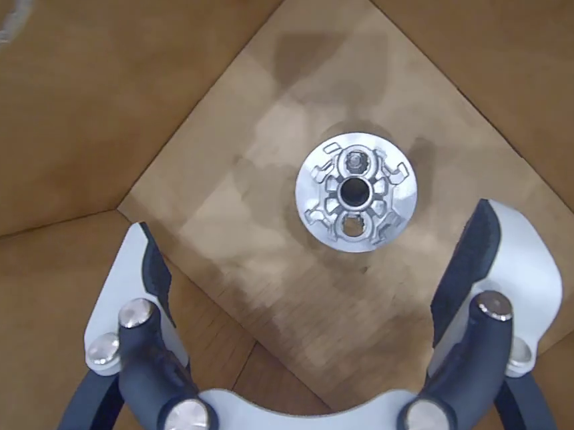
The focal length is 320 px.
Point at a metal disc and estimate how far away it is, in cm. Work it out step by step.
Location: (357, 191)
Edge pixels: (295, 192), (416, 192)
Span in the image = 416 − 295 = 121 px
Actual span ≈ 5.8 cm
Distance = focal length × actual span ÷ span in the image = 320 × 5.8 ÷ 121 = 15.3 cm
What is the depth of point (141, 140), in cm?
19.0
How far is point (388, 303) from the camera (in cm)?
22.3
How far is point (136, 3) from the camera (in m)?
0.114
